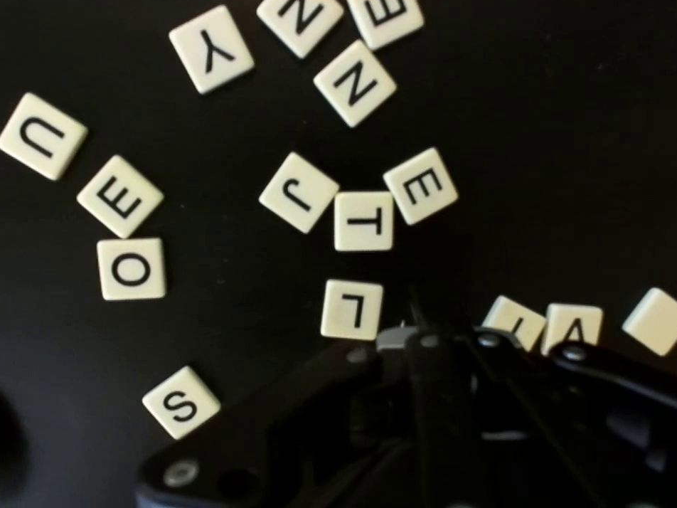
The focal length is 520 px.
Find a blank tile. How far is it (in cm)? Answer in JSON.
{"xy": [658, 321], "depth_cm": 18.5}
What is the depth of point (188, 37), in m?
0.151
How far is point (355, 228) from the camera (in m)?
0.167
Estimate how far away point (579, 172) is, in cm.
17.2
